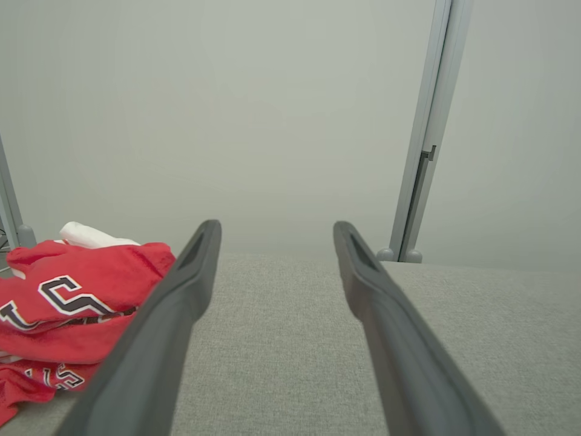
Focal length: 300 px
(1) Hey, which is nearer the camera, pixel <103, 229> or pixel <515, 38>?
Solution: pixel <515, 38>
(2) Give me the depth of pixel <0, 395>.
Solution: about 20.8 cm
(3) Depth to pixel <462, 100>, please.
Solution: about 61.0 cm
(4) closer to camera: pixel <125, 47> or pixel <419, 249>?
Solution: pixel <125, 47>
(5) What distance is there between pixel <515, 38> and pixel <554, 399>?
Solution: about 63.5 cm
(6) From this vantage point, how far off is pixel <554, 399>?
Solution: about 24.3 cm
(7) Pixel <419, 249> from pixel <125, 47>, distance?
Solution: about 81.5 cm
